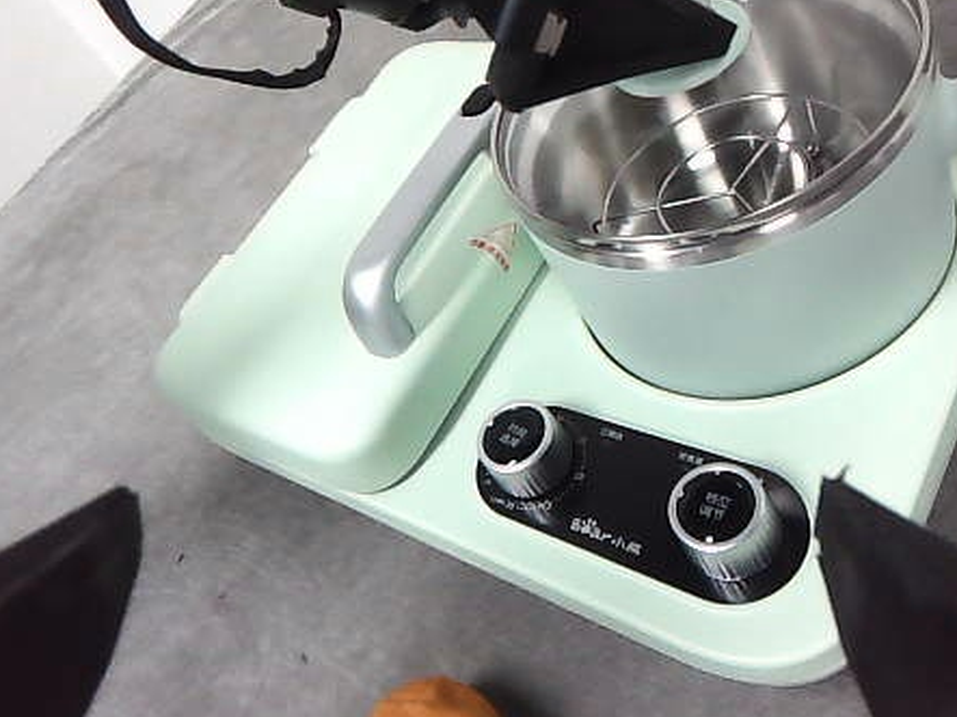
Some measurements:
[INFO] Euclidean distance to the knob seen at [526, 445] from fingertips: 0.25 m
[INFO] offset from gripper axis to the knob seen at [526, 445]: right: 0.02 m / down: 0.12 m
